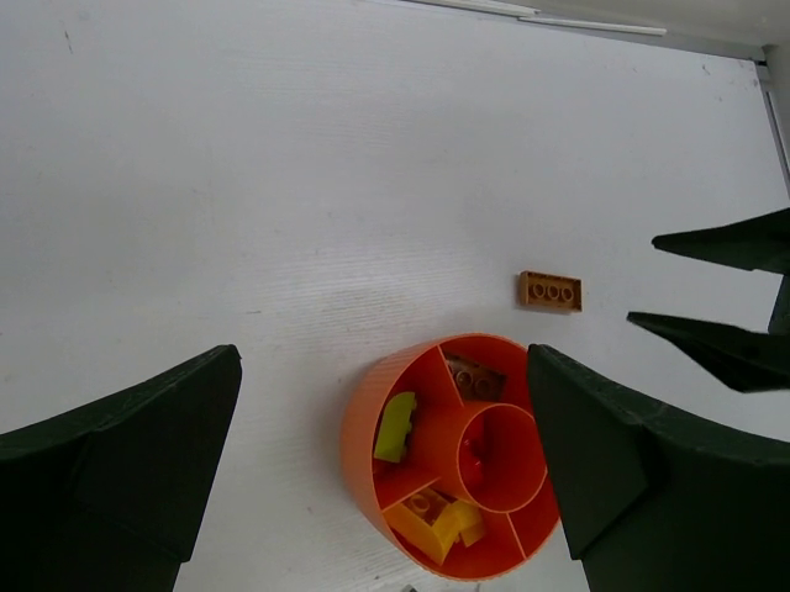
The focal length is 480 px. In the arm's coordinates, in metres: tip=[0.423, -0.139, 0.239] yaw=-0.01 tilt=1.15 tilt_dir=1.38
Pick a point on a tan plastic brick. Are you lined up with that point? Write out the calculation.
Tan plastic brick: at (538, 289)
Going straight down, the gripper lands at: (276, 389)
Gap right in the picture ≈ 0.232 m
Gap up in the picture ≈ 0.094 m
Picture right, in the arm's axes = (cos(yaw), sin(yaw)) = (cos(-0.01), sin(-0.01)) = (1.000, -0.010)
Picture up, in the arm's axes = (-sin(yaw), cos(yaw)) = (0.010, 1.000)
Move = gap right × picture right + gap up × picture up = 0.232 × (1.000, -0.010) + 0.094 × (0.010, 1.000) = (0.233, 0.092) m
Goal = tip + move = (0.423, -0.139) + (0.233, 0.092) = (0.656, -0.047) m
Distance to move = √(0.233² + 0.092²) = 0.251 m
Lined up (within 0.02 m)? 0.251 ≥ 0.02, so no
